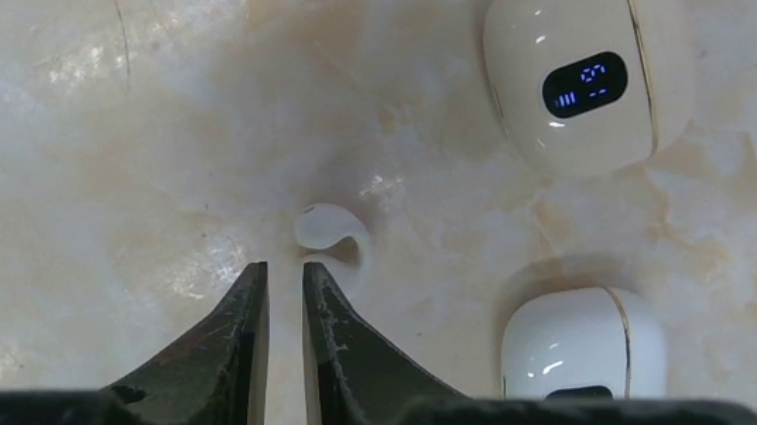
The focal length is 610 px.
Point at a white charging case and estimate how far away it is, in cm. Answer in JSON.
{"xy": [586, 28], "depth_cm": 13.4}
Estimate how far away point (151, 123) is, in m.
0.162
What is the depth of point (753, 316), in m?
0.188
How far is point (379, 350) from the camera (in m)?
0.089
